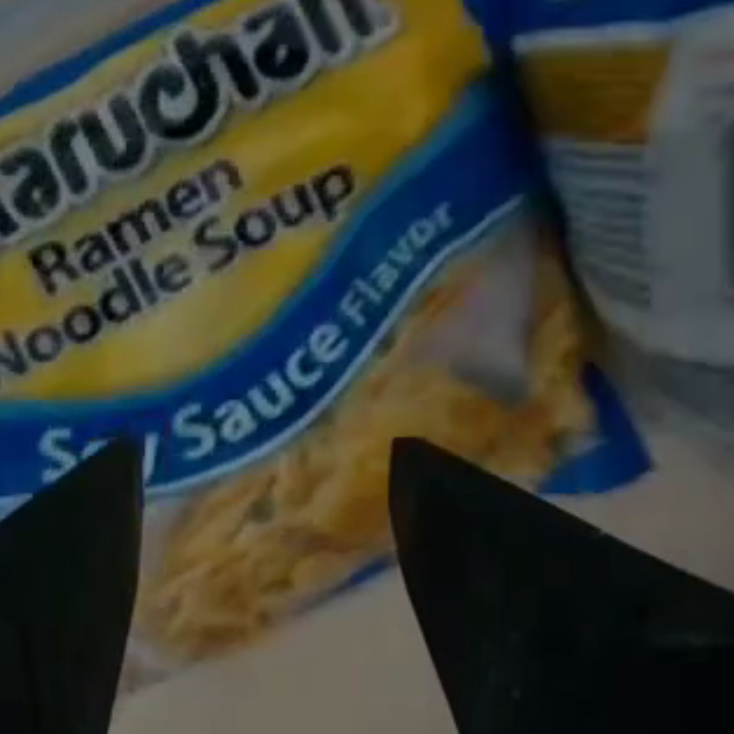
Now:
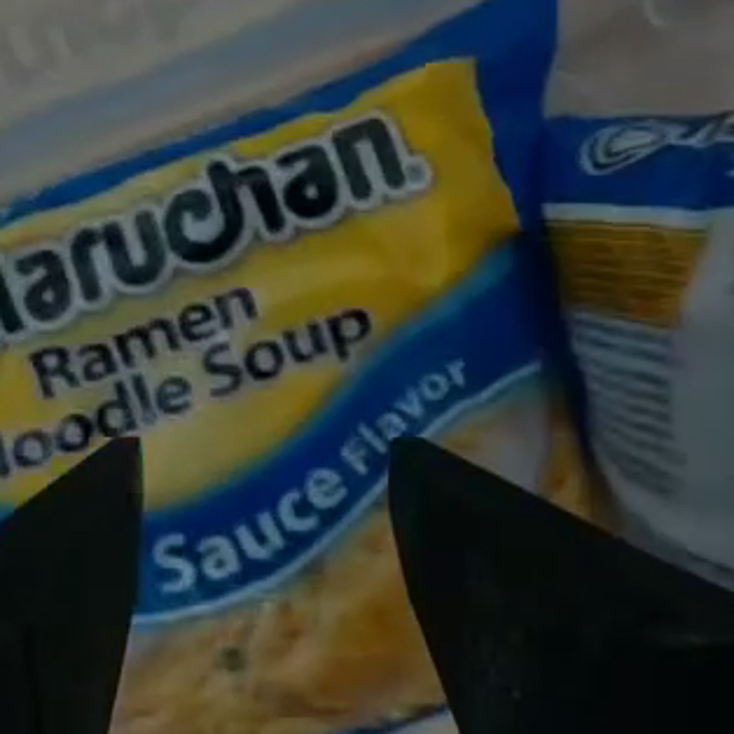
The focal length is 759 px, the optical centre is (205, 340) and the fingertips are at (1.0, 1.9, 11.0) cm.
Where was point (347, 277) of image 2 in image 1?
[326, 134]
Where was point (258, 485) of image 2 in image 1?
[264, 349]
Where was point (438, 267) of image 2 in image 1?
[414, 114]
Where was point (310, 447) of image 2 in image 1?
[310, 307]
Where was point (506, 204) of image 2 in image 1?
[476, 41]
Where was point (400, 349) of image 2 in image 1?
[386, 201]
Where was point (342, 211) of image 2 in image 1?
[315, 68]
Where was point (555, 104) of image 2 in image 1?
out of view
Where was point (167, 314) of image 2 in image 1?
[155, 195]
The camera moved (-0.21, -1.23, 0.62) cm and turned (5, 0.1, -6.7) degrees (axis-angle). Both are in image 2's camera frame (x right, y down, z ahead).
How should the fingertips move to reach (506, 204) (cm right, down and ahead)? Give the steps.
Match in image 1: (476, 41)
Lens distortion: small
Without the rotation = (476, 41) rotated by (-5, -0.1, 6.7) degrees = (495, 147)
Disparity in y = 147 - 204 = -57 px
Pixels from centre = 147 - 340 = -193 px
Depth = (focal length × move down - pixels from centre × move ahead) / disparity = (759 × (-1.23) - (-193) × 0.62) / (-57) = (-933.57 - (-119.66)) / (-57) = -813.91 / (-57) = 14.3 cm
Right of the camera = (x - centre x) × depth / focal length = (506 - 205) × 14.3 / 759 = 5.7 cm
Down from the camera = (y - centre y) × depth / focal length = (204 - 340) × 14.3 / 759 = -2.6 cm
From the fingertips = (right, down, depth) - fingertips = (5.7, -2.6, 14.3) - (1.0, 1.9, 11.0) = (4.7, -4.5, 3.3) cm
If I closed now, would that point be between the fingertips? no
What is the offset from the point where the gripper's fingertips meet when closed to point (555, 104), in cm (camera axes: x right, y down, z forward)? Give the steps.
Match in image 1: out of view, so can't triangulate
Depth ≈ 14.5 cm
Right of the camera = (x - centre x) × depth / focal length = (555 - 205) × 14.5 / 759 = 6.7 cm
Down from the camera = (y - centre y) × depth / focal length = (104 - 340) × 14.5 / 759 = -4.5 cm
From the fingertips = (right, down, depth) - fingertips = (6.7, -4.5, 14.5) - (1.0, 1.9, 11.0) = (5.7, -6.4, 3.5) cm
If I closed now, would that point be between the fingertips? no
